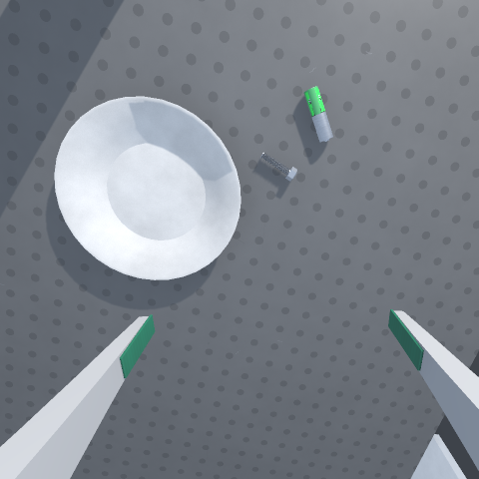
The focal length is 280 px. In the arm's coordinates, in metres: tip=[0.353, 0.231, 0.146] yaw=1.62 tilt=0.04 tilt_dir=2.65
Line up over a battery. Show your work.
Battery: pixel (318, 114)
Spot straight below the gripper: (266, 218)
Error right in the picture ≈ 0.054 m
Error up in the picture ≈ 0.105 m
Picture right, in the arm's axes = (cos(yaw), sin(yaw)) = (cos(1.62), sin(1.62)) = (-0.049, 0.999)
Picture up, in the arm's axes = (-sin(yaw), cos(yaw)) = (-0.999, -0.049)
Move = error right · picture right + error up · picture up = 0.054 · (-0.049, 0.999) + 0.105 · (-0.999, -0.049) = (-0.108, 0.049) m
New position = tip + move = (0.353, 0.231) + (-0.108, 0.049) = (0.245, 0.280) m
Length of the move = √((-0.108)² + 0.049²) = 0.119 m
Already lined up (within 0.02 m)? 0.119 ≥ 0.02, so no
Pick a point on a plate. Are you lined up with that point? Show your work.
Plate: pixel (148, 188)
Spot straight below the gripper: (266, 218)
Error right in the picture ≈ -0.124 m
Error up in the picture ≈ 0.036 m
Picture right, in the arm's axes = (cos(yaw), sin(yaw)) = (cos(1.62), sin(1.62)) = (-0.049, 0.999)
Picture up, in the arm's axes = (-sin(yaw), cos(yaw)) = (-0.999, -0.049)
Move = error right · picture right + error up · picture up = -0.124 · (-0.049, 0.999) + 0.036 · (-0.999, -0.049) = (-0.030, -0.126) m
New position = tip + move = (0.353, 0.231) + (-0.030, -0.126) = (0.323, 0.105) m
Length of the move = √((-0.030)² + (-0.126)²) = 0.130 m
Lined up (within 0.02 m)? 0.130 ≥ 0.02, so no
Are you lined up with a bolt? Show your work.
Bolt: pixel (280, 167)
Spot straight below the gripper: (266, 218)
Error right in the picture ≈ 0.017 m
Error up in the picture ≈ 0.055 m
Picture right, in the arm's axes = (cos(yaw), sin(yaw)) = (cos(1.62), sin(1.62)) = (-0.049, 0.999)
Picture up, in the arm's axes = (-sin(yaw), cos(yaw)) = (-0.999, -0.049)
Move = error right · picture right + error up · picture up = 0.017 · (-0.049, 0.999) + 0.055 · (-0.999, -0.049) = (-0.056, 0.014) m
New position = tip + move = (0.353, 0.231) + (-0.056, 0.014) = (0.297, 0.245) m
Length of the move = √((-0.056)² + 0.014²) = 0.058 m
Lined up (within 0.02 m)? 0.058 ≥ 0.02, so no
